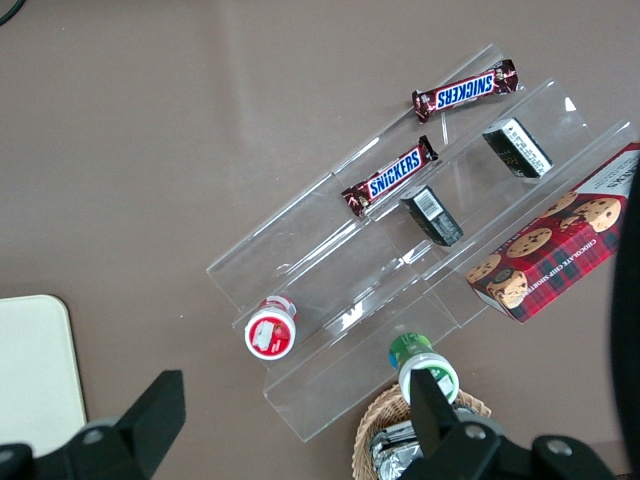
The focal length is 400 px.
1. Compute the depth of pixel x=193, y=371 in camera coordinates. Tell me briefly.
Pixel x=193, y=371 sits about 60.5 cm away.
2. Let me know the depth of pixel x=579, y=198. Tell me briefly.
It's about 41.9 cm away.
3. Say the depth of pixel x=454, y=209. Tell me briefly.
About 58.7 cm.
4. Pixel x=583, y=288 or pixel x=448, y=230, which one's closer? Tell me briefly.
Going with pixel x=448, y=230.
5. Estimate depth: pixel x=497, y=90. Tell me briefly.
52.7 cm or so.
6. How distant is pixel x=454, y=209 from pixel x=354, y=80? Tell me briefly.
Roughly 23.8 cm in a straight line.
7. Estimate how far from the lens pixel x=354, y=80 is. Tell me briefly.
Estimated at 57.1 cm.
